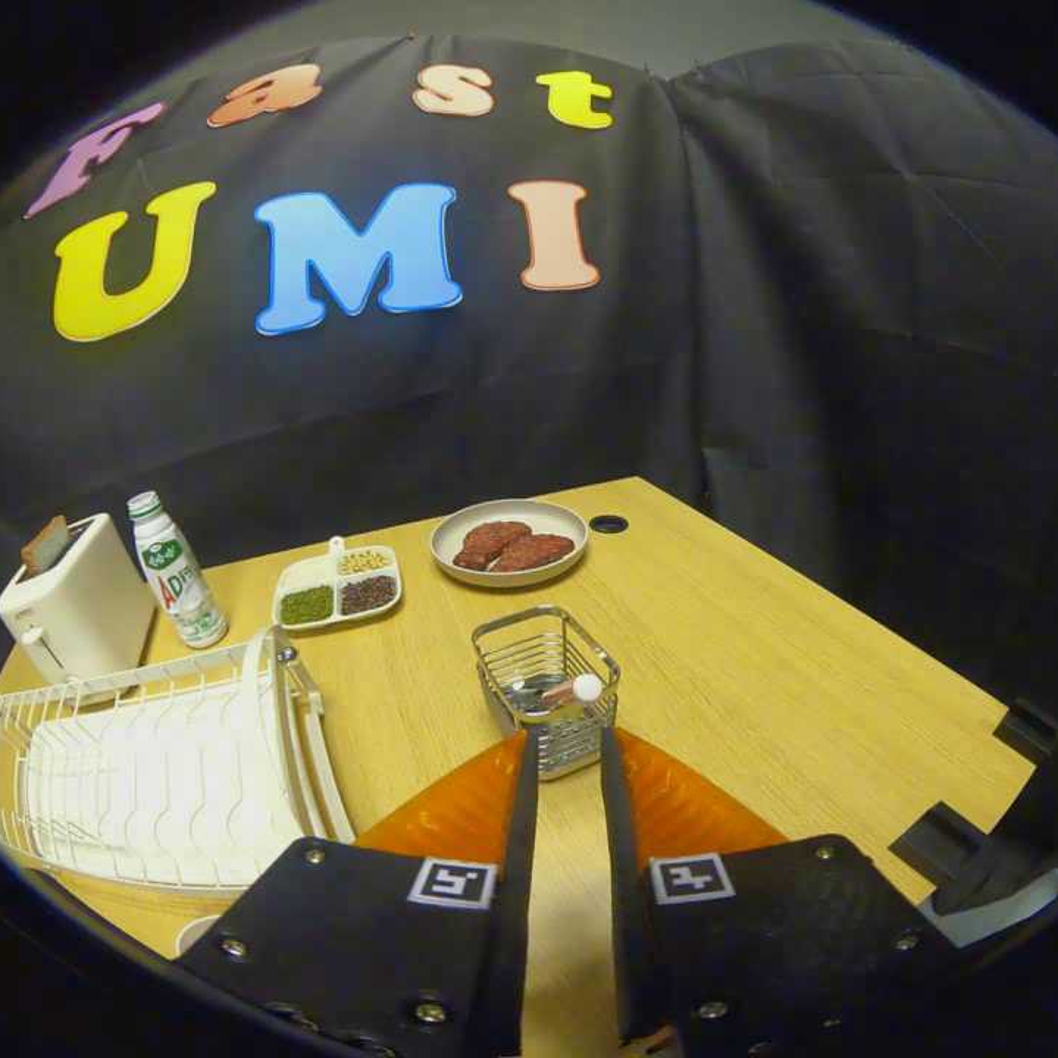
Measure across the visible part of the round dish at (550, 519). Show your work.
True size ≈ 19.7 cm
Opposite edges: (429, 543), (587, 543)
Apparent size = 587 − 429 = 158 px
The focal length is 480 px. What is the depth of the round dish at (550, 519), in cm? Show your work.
Distance from the camera = focal length × true size / apparent size = 480 × 19.7 / 158 = 59.8 cm
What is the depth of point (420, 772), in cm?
30.0
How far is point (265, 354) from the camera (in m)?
0.587
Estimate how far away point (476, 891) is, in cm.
6.1
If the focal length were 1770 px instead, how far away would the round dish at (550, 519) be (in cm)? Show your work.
Distance from the camera = focal length × true size / apparent size = 1770 × 19.7 / 158 = 220.7 cm
